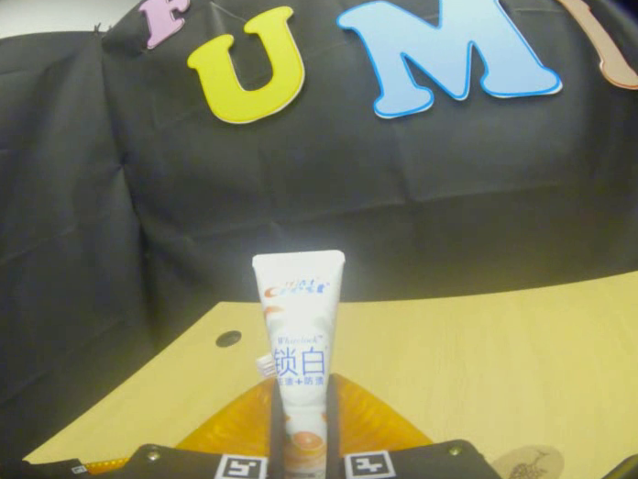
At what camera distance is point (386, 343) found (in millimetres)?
385

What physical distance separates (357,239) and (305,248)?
0.119 m

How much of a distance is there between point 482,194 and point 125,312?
95.4cm

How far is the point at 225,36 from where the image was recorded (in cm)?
52.2

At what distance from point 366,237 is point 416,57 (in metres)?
0.398

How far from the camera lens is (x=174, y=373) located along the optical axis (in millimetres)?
382

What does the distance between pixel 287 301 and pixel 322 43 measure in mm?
575

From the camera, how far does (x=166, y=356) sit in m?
0.431

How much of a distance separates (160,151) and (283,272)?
30.30 inches

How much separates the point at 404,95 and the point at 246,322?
54.4cm

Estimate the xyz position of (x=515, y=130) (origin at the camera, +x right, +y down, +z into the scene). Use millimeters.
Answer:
(323, -205, 372)

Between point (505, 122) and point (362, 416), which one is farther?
point (505, 122)

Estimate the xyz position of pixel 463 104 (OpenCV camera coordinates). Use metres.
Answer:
(0.241, -0.256, 0.399)

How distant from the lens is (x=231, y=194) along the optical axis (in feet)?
2.149

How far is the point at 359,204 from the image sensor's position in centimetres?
54.3

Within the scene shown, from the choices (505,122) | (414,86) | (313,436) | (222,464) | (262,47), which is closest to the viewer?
(222,464)

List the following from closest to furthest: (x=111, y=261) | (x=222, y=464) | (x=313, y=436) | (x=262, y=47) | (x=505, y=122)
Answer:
(x=222, y=464), (x=313, y=436), (x=505, y=122), (x=262, y=47), (x=111, y=261)

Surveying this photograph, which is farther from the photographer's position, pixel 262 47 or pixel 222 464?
pixel 262 47

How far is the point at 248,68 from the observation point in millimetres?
539

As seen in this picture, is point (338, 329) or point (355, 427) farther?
point (338, 329)

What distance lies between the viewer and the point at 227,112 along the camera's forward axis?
0.591 m

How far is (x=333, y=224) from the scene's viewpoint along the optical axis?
57.9 cm

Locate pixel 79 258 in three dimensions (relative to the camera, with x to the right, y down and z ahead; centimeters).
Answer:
(-65.9, 4.9, 61.4)
